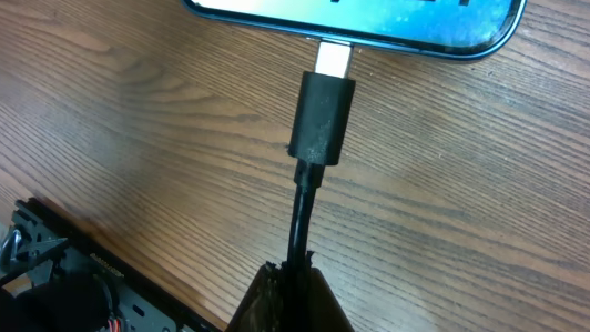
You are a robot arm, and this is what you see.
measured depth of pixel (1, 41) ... 17 in.
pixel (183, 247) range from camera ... 14 in.
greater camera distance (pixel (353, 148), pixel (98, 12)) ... Pixel (98, 12).
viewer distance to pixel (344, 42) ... 3 in.
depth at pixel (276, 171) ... 12 in.
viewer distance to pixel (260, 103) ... 12 in.
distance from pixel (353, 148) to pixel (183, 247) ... 8 in.
